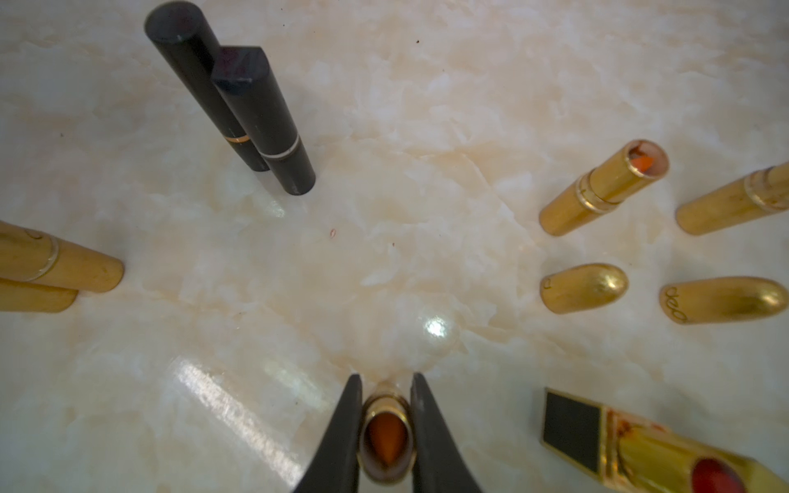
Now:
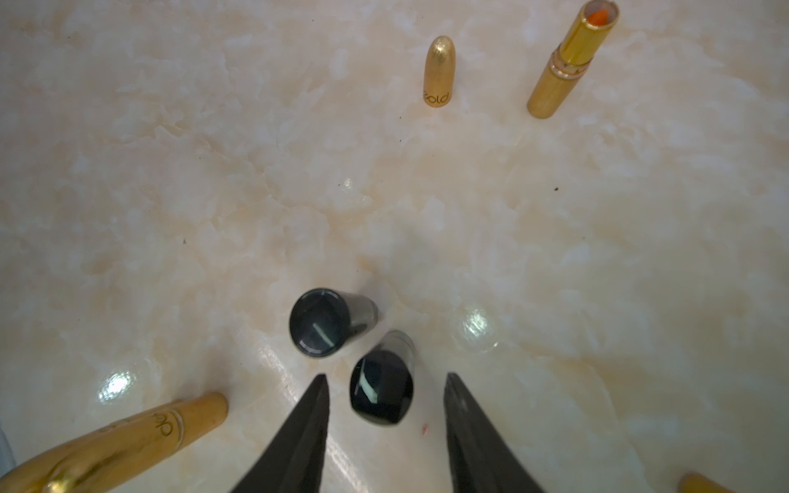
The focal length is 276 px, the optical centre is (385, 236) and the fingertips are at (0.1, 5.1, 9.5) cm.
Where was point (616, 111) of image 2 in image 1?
out of view
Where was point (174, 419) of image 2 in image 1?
[46, 235]
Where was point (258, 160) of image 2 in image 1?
[142, 56]
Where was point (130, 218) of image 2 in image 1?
out of view
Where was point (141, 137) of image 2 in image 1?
[5, 53]
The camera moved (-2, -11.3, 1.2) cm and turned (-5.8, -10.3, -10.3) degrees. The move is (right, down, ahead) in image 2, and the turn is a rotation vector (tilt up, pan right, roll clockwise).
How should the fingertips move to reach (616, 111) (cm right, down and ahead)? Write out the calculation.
In image 1: out of view, so can't triangulate
Depth by eye: about 17.2 cm
Right of the camera: about 14.4 cm
Down from the camera: about -7.2 cm
From the fingertips = (right, down, depth) - fingertips = (14.4, -7.2, 17.2) - (0.1, 5.1, 9.5) = (14.3, -12.3, 7.7) cm
Is that point where the fingertips would close? no
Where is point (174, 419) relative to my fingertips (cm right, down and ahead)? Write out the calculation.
In image 1: (46, 235)
Lens distortion: small
Without the rotation = (46, 235) rotated by (5.8, 10.3, 10.3) degrees = (152, 162)
Parallax in y = 162 - 419 = -257 px
Pixels from centre = 162 - 236 = -74 px
Depth = (focal length * move down - pixels from centre * move ahead) / parallax = (276 * (-11.3) - (-74) * 1.2) / (-257) = (-3118.8 - (-88.8)) / (-257) = -3030 / (-257) = 11.8 cm
Right of the camera: about -9.0 cm
Down from the camera: about 7.3 cm
From the fingertips = (right, down, depth) - fingertips = (-9.0, 7.3, 11.8) - (0.1, 5.1, 9.5) = (-9.1, 2.2, 2.3) cm
Is that point where the fingertips would close? no
